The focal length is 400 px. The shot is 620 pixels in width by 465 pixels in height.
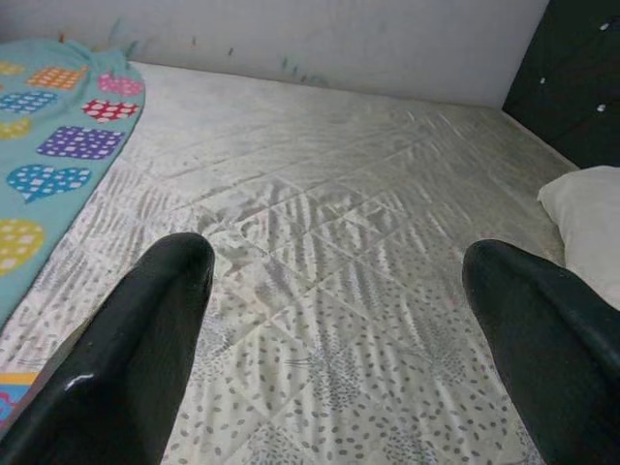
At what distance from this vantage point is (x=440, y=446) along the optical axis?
1.352 feet

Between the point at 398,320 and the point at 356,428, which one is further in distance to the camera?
the point at 398,320

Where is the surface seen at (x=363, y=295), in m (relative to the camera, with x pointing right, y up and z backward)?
(0.077, -0.095, -0.576)

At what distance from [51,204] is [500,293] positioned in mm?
718

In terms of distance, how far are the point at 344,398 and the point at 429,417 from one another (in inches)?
3.87

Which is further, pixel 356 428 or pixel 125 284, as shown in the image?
pixel 356 428

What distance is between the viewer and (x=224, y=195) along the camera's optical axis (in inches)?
28.76

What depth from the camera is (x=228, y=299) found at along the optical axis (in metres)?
0.530

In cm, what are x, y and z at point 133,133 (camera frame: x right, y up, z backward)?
(-40.2, 22.3, -87.8)

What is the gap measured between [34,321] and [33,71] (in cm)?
86.7

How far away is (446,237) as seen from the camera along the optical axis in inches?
29.06

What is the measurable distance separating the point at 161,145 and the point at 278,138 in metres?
0.279

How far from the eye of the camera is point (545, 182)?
1033 mm

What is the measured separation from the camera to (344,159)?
938mm

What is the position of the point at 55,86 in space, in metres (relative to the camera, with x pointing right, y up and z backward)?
(-0.641, 0.364, -0.975)

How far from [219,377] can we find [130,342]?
0.412 metres

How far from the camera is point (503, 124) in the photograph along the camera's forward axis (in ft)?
4.439

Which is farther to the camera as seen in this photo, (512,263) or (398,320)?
(398,320)

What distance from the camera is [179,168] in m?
0.787

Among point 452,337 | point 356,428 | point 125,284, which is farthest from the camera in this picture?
point 452,337

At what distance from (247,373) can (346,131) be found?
79.3cm

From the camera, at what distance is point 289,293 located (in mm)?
556

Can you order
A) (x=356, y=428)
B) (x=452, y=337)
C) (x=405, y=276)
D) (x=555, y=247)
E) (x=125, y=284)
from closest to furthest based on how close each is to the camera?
(x=125, y=284) < (x=356, y=428) < (x=452, y=337) < (x=405, y=276) < (x=555, y=247)
